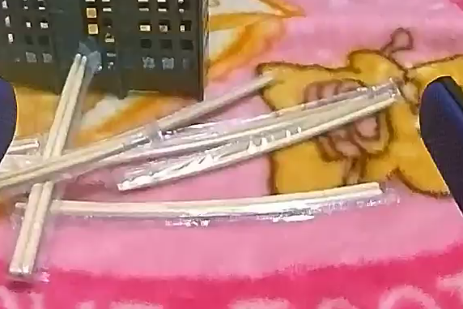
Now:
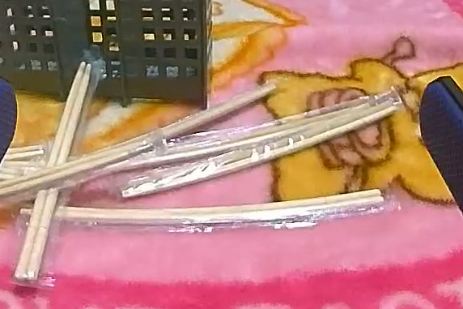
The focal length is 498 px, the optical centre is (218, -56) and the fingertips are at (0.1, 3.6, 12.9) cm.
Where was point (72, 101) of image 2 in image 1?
[67, 94]
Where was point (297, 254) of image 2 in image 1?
[295, 248]
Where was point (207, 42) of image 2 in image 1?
[203, 33]
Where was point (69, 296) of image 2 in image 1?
[64, 291]
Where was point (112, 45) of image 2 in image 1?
[108, 36]
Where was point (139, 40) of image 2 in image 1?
[135, 32]
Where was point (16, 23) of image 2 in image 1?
[11, 15]
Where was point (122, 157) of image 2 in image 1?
[118, 150]
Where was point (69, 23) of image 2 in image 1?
[65, 15]
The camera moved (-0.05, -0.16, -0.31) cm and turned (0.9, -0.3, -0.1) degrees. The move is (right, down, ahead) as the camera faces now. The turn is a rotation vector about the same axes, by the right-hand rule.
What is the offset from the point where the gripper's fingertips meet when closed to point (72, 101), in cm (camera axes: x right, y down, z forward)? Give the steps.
In image 1: (67, 94)
Lens distortion: too large to triangulate
Depth by eye ≈ 30.7 cm
Right of the camera ≈ -9.6 cm
Down from the camera ≈ 10.4 cm
Offset = (right, down, depth) - fingertips = (-9.6, 10.4, 30.7) - (0.1, 3.6, 12.9) = (-9.7, 6.8, 17.8) cm
Between the fingers? no
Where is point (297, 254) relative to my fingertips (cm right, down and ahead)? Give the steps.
In image 1: (295, 248)
Lens distortion: too large to triangulate
Depth by eye ≈ 20.0 cm
Right of the camera ≈ 3.7 cm
Down from the camera ≈ 14.6 cm
Offset = (right, down, depth) - fingertips = (3.7, 14.6, 20.0) - (0.1, 3.6, 12.9) = (3.6, 11.0, 7.1) cm
Between the fingers? no
